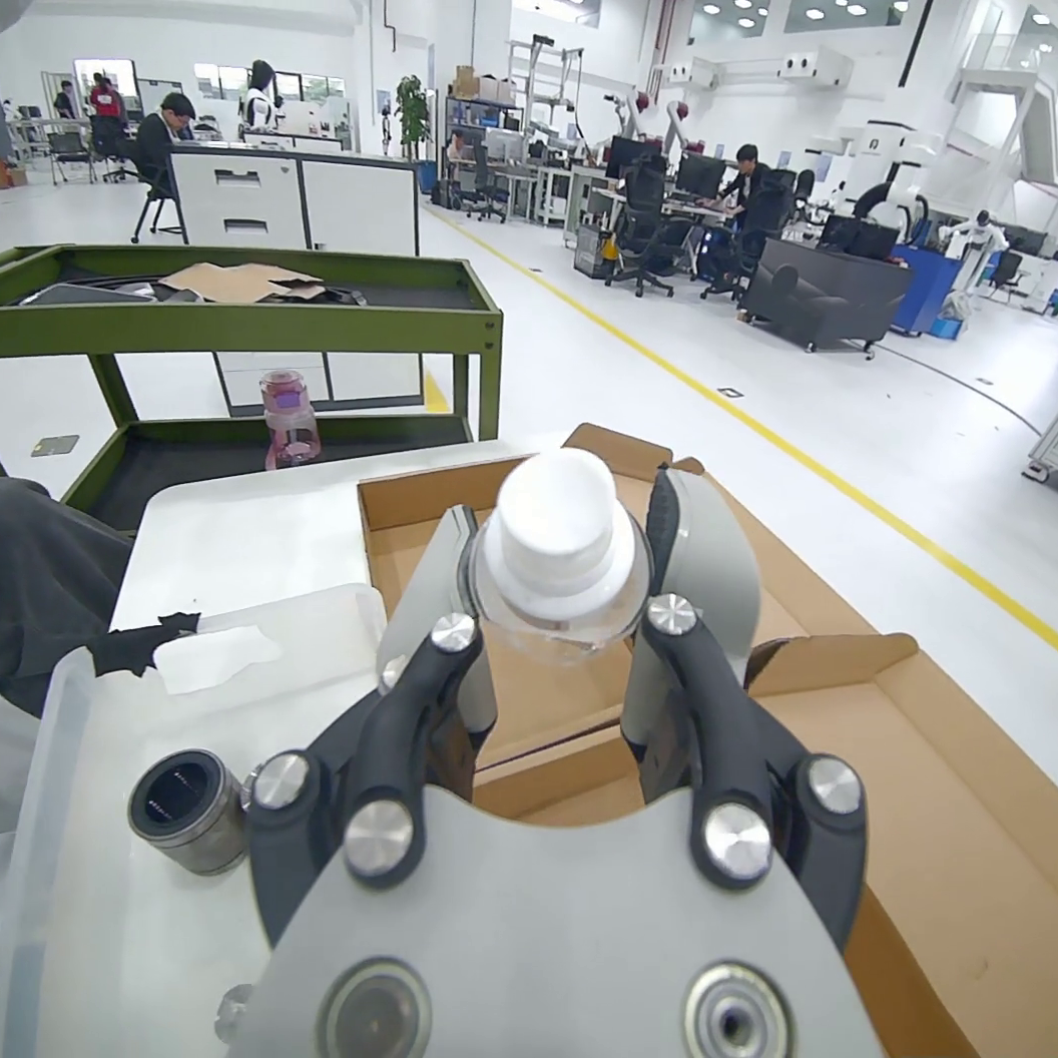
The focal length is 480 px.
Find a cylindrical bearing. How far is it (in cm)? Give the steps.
Pixel: (201, 832)
Opposite edges: (166, 854), (226, 768)
Size in the image = √((226 − 166)² + (854 − 768)²) = 105 px
Real size ≈ 5.4 cm
Depth = focal length × real size / size in the image = 480 × 5.4 / 105 = 24.7 cm
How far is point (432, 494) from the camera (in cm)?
54.0
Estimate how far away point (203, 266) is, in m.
0.76
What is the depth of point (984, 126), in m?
4.94
